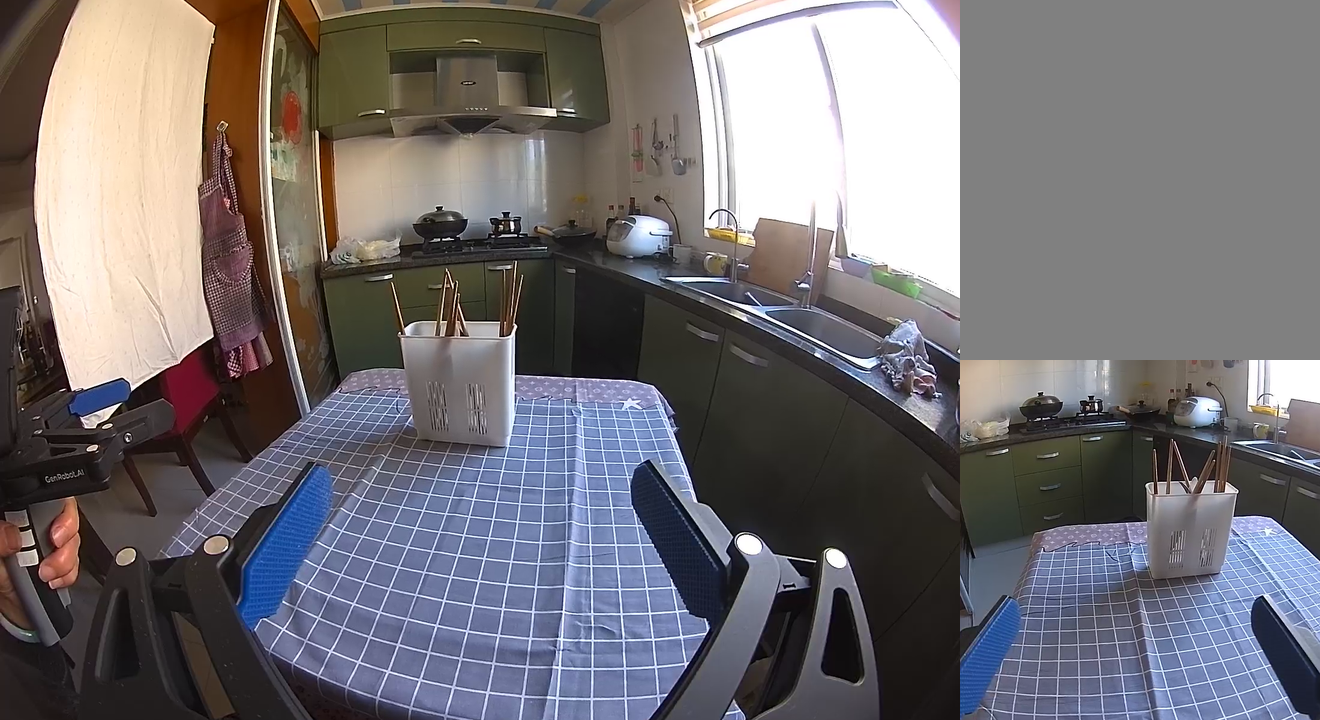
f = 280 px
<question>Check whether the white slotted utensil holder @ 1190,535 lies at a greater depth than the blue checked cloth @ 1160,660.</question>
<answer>Yes.</answer>
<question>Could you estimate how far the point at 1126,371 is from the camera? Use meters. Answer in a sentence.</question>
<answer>As far as I can tell, the point at 1126,371 is 2.20m from the camera.</answer>
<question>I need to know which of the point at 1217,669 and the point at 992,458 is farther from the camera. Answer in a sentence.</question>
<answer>Between the point at 1217,669 and the point at 992,458, the greater distance from the camera belongs to the point at 992,458.</answer>
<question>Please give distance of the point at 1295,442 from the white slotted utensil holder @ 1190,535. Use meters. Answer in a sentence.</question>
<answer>The point at 1295,442 and the white slotted utensil holder @ 1190,535 sit about 1.29m from each other.</answer>
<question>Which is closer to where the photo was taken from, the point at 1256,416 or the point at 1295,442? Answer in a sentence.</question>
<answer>Looking at the point at 1256,416 and the point at 1295,442, what sits nearer the lens is the point at 1295,442.</answer>
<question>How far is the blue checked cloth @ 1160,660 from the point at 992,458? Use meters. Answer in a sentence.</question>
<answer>Going straight from the blue checked cloth @ 1160,660 to the point at 992,458 covers 1.67m.</answer>
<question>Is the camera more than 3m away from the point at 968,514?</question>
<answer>No.</answer>
